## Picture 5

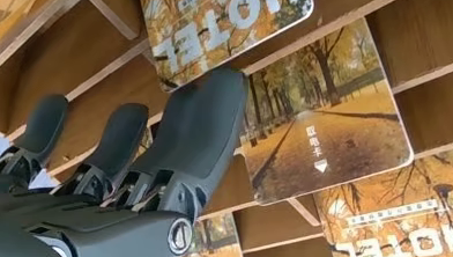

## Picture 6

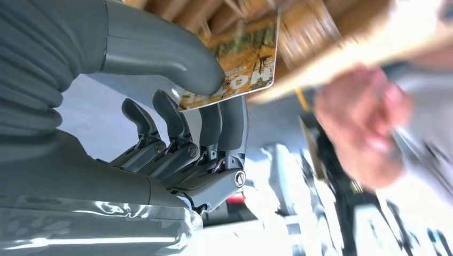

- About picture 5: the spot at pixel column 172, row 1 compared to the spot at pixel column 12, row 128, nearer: the spot at pixel column 172, row 1
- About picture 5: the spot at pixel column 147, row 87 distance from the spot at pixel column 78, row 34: 1.6 inches
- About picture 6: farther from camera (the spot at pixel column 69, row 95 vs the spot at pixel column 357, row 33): the spot at pixel column 69, row 95
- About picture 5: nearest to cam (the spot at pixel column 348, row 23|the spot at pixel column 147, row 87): the spot at pixel column 348, row 23
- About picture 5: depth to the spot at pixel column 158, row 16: 6.8 inches
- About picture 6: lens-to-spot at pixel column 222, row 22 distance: 9.6 inches
